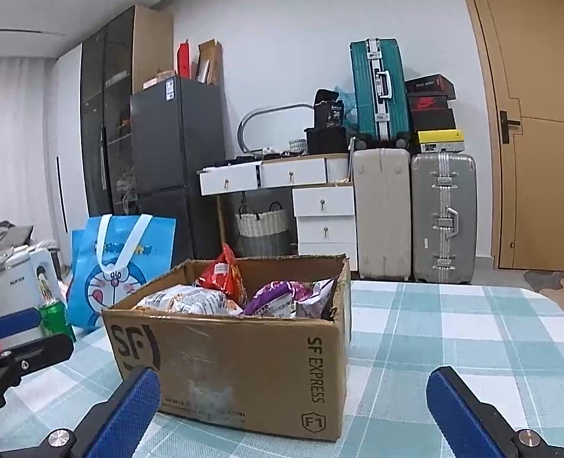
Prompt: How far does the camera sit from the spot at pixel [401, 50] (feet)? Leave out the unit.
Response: 7.0

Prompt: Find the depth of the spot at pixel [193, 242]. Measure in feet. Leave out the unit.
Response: 8.2

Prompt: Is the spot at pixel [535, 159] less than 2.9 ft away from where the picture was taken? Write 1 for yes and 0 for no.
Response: 0

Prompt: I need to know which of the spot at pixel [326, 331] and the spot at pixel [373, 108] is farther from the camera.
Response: spot at pixel [373, 108]

